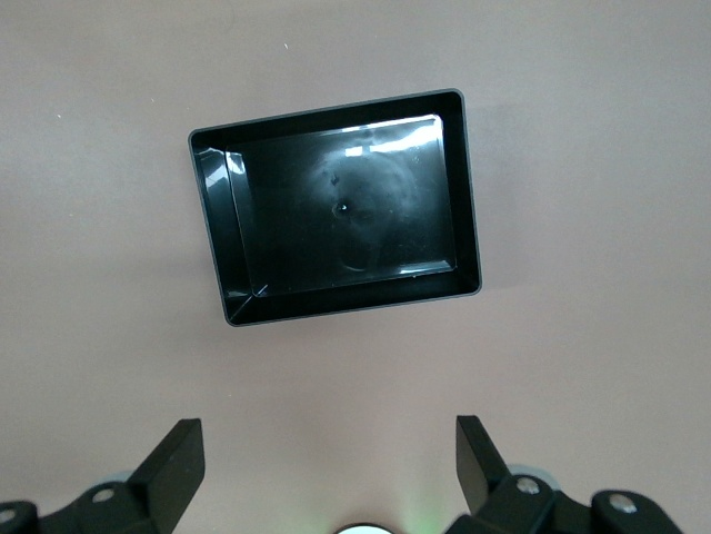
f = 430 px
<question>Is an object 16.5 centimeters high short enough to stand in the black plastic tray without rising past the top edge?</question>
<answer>No.</answer>
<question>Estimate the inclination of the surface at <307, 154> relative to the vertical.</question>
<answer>Approx. 89 deg.</answer>
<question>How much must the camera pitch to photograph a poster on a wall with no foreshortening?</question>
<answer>Approx. 78 deg.</answer>
